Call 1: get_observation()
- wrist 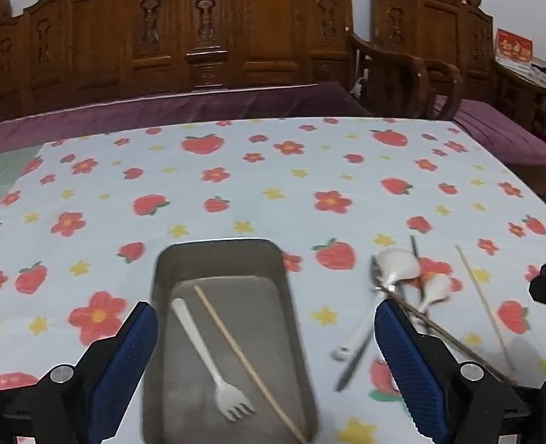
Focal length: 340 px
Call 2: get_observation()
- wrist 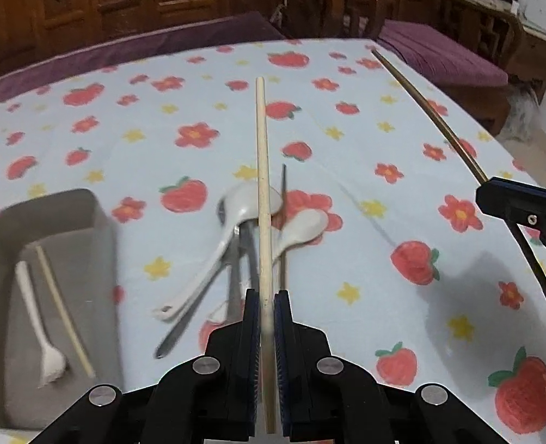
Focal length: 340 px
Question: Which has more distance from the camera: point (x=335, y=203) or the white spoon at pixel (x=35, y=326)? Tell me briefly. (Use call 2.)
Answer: That would be point (x=335, y=203).

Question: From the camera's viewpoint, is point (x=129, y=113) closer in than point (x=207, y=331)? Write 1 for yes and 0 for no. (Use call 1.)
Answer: 0

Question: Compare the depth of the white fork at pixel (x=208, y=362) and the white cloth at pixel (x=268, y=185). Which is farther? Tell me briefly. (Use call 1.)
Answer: The white cloth is farther.

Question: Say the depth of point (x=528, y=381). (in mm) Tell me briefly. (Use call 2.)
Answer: Roughly 210 mm.

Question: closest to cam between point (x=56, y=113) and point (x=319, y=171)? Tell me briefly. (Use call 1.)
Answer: Looks like point (x=319, y=171).

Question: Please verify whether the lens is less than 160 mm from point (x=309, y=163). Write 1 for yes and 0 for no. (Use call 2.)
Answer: 0

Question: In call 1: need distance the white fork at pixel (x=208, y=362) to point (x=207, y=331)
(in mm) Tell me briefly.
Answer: Straight line: 36 mm.

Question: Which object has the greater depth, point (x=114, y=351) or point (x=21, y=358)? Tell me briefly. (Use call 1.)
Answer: I think point (x=21, y=358).

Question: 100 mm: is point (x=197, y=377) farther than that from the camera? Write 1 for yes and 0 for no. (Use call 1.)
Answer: 1

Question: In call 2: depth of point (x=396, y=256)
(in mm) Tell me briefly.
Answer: Around 300 mm.

